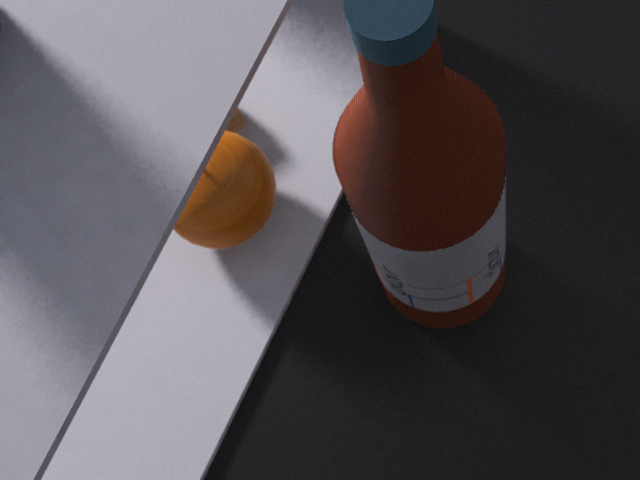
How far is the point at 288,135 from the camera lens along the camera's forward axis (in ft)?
2.107

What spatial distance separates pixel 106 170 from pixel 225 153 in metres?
0.150

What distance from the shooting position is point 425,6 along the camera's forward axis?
1.042 feet

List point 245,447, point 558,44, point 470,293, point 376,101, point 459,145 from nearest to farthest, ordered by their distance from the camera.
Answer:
point 376,101
point 459,145
point 470,293
point 245,447
point 558,44

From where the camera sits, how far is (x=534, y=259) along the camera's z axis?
23.33 inches

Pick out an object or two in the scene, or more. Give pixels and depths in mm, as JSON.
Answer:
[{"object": "bottle", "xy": [422, 167], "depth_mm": 391}]

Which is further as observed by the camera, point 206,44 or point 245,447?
point 245,447

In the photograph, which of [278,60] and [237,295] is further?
[278,60]

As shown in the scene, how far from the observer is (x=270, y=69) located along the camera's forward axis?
2.168 ft

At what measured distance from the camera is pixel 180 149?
42.7 centimetres

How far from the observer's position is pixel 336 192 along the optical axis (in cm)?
62.3

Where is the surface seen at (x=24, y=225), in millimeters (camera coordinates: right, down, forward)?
(-130, -6, 428)

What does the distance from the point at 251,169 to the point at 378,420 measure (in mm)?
167

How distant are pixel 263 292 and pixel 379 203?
21.2cm

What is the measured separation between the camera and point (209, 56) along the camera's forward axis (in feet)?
1.442

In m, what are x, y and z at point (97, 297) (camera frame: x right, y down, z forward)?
(-0.094, 0.024, 0.411)

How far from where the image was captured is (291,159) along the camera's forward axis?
0.636m

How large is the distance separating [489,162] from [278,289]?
231 millimetres
